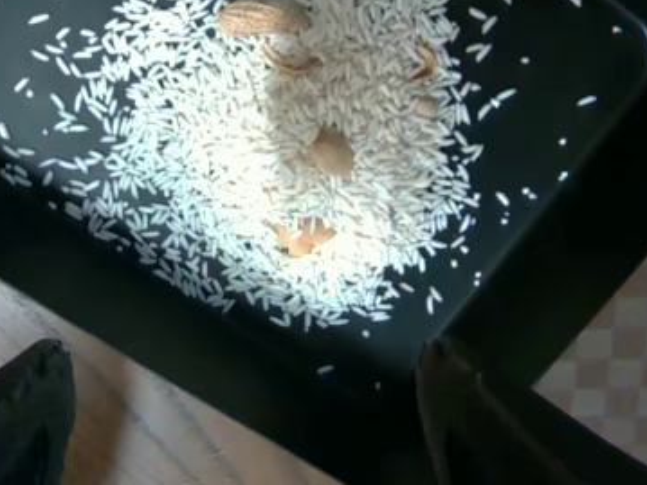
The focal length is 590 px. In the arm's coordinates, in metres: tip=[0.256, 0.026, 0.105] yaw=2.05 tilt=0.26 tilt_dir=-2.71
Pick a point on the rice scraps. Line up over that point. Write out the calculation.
Rice scraps: pixel (273, 145)
Where the gripper would land: (233, 195)
Offset right in the picture: about 0.013 m
Offset up in the picture: about 0.019 m
Picture right, in the arm's axes = (cos(yaw), sin(yaw)) = (cos(2.05), sin(2.05)) = (-0.461, 0.887)
Picture up, in the arm's axes = (-sin(yaw), cos(yaw)) = (-0.887, -0.461)
Move = offset right * picture right + offset up * picture up = 0.013 * (-0.461, 0.887) + 0.019 * (-0.887, -0.461) = (-0.023, 0.003) m
New position = tip + move = (0.256, 0.026) + (-0.023, 0.003) = (0.233, 0.029) m
Distance to move = sqrt((-0.023)^2 + 0.003^2) = 0.023 m
Lined up to begin with (within 0.02 m)? 0.023 >= 0.02, so no
